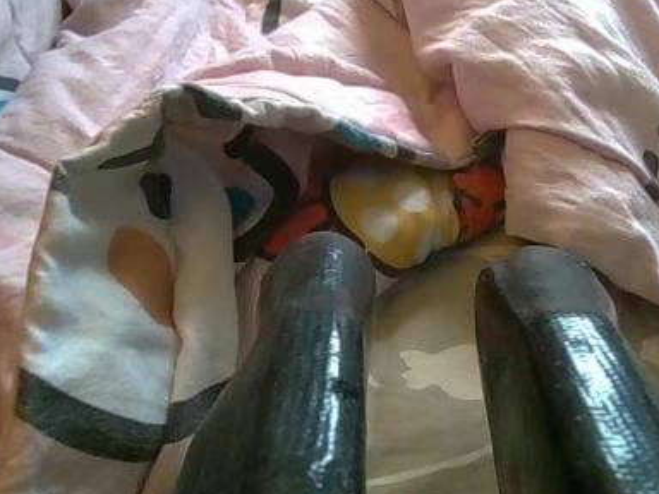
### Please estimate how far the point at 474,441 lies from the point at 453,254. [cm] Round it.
approx 8 cm

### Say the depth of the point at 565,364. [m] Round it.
It's 0.06 m away.

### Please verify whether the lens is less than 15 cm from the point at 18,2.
no

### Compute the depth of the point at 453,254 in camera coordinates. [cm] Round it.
The depth is 28 cm.

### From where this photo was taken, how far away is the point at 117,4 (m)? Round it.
The point at 117,4 sits about 0.38 m away.

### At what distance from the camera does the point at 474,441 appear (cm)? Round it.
It's roughly 23 cm from the lens.

